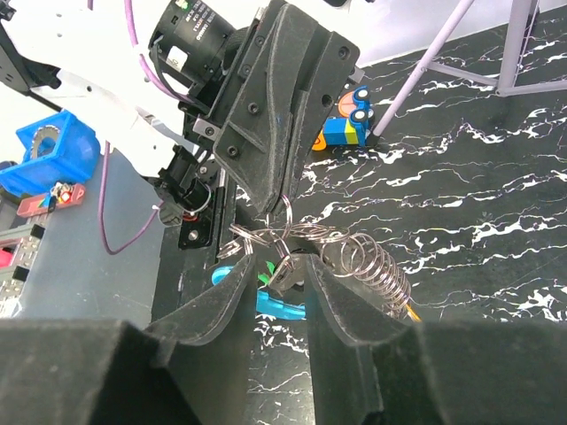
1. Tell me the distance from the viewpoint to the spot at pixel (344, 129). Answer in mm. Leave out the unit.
585
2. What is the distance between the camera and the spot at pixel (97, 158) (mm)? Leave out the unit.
909
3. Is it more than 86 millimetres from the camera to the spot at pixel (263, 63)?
yep
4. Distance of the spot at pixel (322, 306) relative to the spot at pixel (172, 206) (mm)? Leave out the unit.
655
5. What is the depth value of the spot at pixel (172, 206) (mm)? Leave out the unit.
700
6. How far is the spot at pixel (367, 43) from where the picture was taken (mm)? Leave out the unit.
714
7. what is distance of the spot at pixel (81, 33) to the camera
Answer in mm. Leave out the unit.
324
